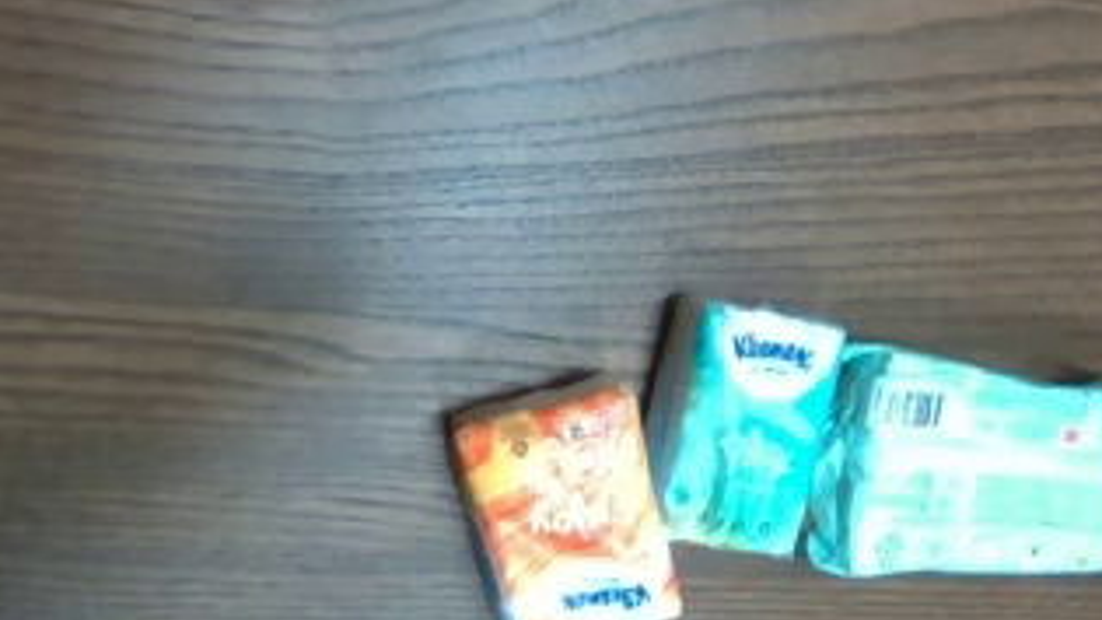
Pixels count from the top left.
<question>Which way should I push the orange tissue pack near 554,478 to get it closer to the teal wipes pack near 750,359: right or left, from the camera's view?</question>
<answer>right</answer>
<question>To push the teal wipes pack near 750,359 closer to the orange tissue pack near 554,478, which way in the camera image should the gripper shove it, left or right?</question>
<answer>left</answer>
